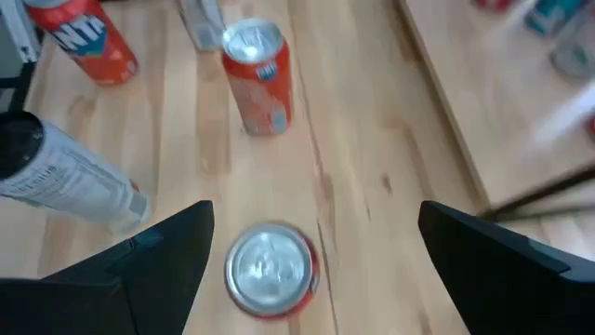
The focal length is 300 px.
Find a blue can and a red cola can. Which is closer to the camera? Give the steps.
Blue can: pixel (548, 23), depth ≈ 34.1 cm
Red cola can: pixel (257, 66), depth ≈ 26.3 cm
Depths: 26.3 < 34.1
Closer: red cola can
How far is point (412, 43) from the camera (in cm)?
42.0
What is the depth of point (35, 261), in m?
0.315
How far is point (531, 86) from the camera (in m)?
0.328
